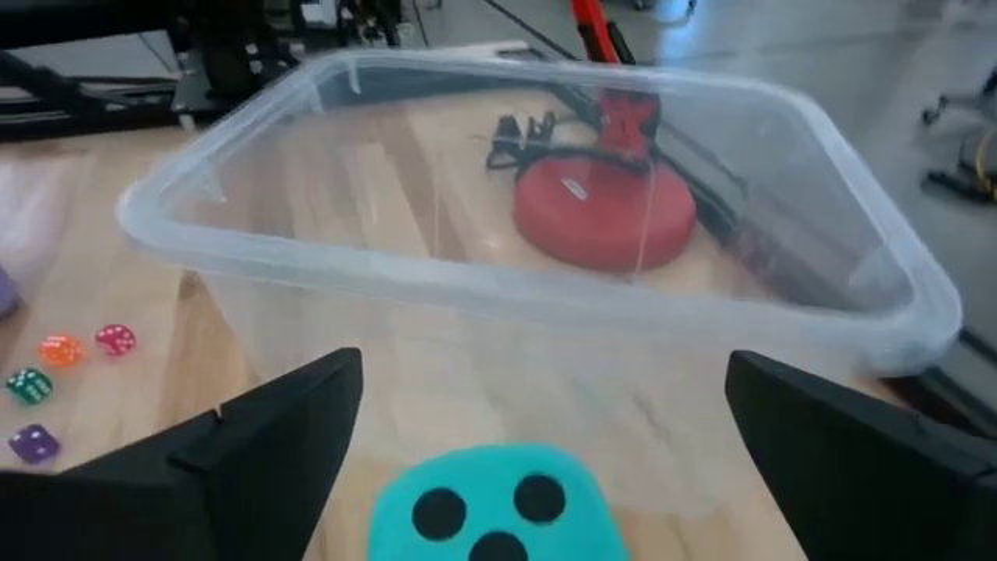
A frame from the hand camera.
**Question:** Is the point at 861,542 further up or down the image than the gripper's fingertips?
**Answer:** down

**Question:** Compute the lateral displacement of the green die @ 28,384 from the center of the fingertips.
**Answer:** left 26.7 cm

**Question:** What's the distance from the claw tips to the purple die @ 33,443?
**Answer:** approximately 28.2 cm

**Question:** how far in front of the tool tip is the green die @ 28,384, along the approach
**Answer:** approximately 14.0 cm

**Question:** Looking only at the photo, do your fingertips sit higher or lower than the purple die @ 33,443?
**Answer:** higher

